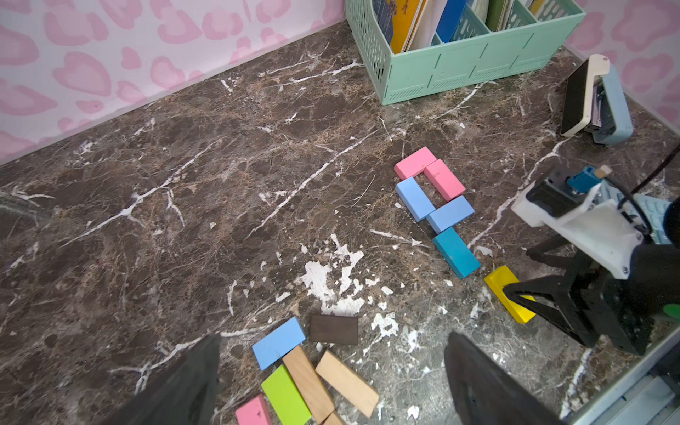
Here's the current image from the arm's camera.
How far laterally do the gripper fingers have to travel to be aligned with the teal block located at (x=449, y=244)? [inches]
right by 6.4 inches

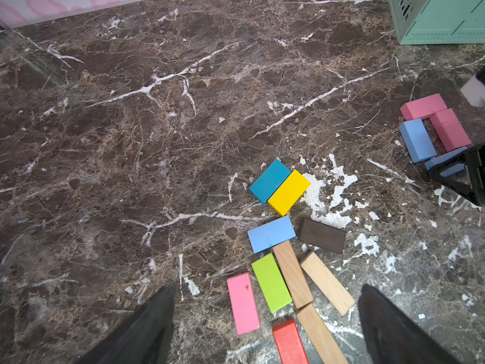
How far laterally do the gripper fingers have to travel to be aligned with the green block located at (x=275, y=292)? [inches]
right by 0.5 inches

